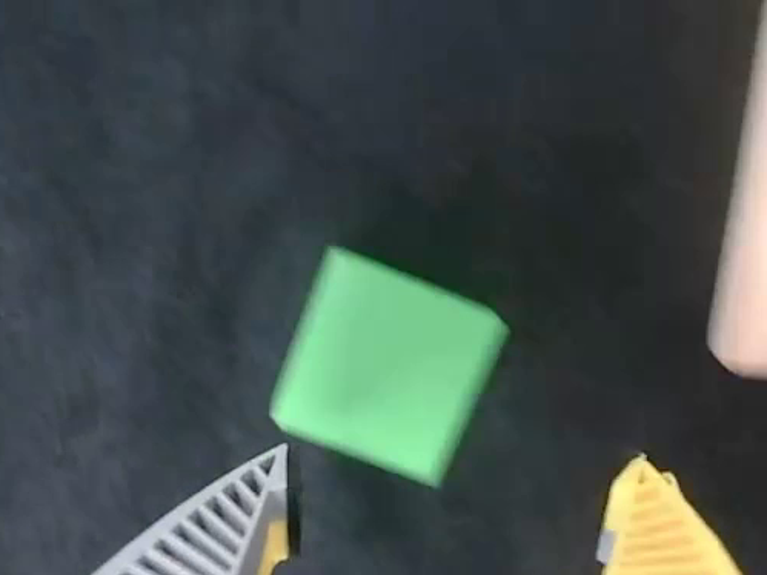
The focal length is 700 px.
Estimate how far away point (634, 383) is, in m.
0.15
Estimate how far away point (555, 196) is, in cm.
13.6
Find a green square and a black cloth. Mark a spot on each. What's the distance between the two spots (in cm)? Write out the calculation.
Green square: at (391, 357), depth: about 13.8 cm
Black cloth: at (108, 188), depth: about 13.7 cm
Gap across the image: about 6.5 cm
Depth gap = 13.8 - 13.7 = 0.1 cm
Total distance = sqrt(gap across the image^2 + depth gap^2) = sqrt(6.5^2 + 0.1^2) = 6.5 cm
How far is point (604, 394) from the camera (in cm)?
15.1
